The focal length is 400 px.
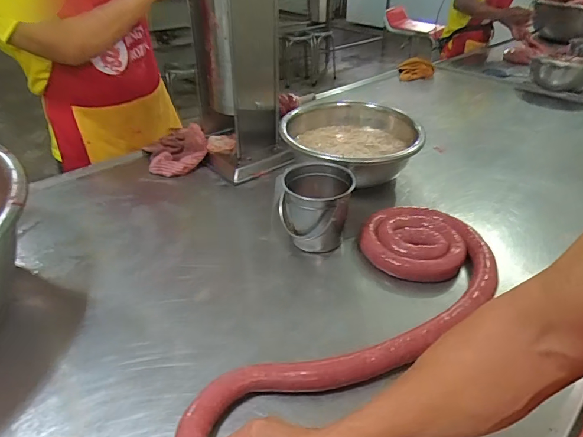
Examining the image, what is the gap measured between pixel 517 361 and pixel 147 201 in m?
0.80

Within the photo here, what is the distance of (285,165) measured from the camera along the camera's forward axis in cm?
102.9

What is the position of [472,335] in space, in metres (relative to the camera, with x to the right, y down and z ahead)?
(0.160, 0.103, 0.347)

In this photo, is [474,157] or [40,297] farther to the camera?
[474,157]

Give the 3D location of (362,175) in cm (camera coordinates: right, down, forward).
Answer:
(17.3, -10.4, 96.3)

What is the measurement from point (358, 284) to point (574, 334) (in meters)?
0.41

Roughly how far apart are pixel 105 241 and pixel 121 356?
27.6cm

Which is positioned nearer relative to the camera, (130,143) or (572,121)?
(130,143)

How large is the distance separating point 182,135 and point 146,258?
419 millimetres

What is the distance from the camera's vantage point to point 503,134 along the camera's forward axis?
127.6cm

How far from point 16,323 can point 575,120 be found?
65.32 inches

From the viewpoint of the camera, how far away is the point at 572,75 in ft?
4.61

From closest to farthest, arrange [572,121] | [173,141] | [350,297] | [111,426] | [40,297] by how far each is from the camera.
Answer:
1. [111,426]
2. [350,297]
3. [40,297]
4. [173,141]
5. [572,121]

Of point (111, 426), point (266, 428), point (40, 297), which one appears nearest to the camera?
point (266, 428)

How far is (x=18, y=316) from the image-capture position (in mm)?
744

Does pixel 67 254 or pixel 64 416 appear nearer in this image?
pixel 64 416

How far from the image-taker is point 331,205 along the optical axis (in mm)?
701

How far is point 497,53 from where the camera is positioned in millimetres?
2160

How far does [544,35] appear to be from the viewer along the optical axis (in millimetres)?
2229

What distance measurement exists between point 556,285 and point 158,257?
645mm

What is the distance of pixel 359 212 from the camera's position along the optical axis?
922mm

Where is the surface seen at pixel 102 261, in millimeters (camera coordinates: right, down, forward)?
(-343, 79, 760)

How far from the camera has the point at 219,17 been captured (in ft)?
2.84
